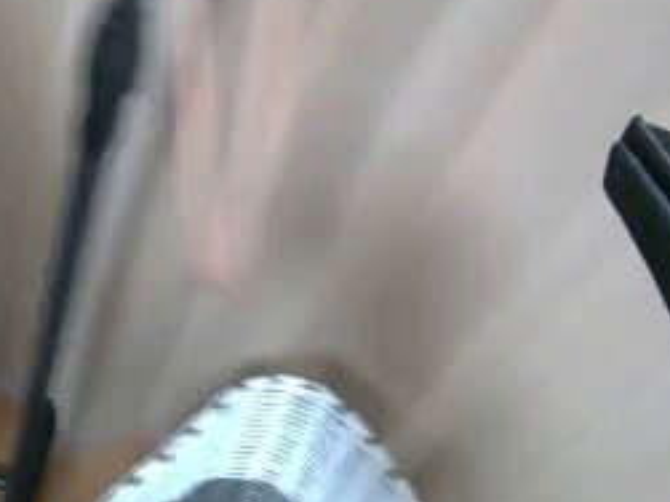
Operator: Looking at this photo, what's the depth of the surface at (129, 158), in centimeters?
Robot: 77.8 centimeters
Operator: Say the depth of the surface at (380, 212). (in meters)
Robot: 0.818 meters
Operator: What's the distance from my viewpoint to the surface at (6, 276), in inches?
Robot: 38.1 inches
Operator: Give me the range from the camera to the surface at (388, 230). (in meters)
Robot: 0.840 meters
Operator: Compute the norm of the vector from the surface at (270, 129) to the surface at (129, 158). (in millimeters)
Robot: 140 millimeters
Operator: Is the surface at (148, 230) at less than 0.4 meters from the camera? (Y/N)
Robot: N
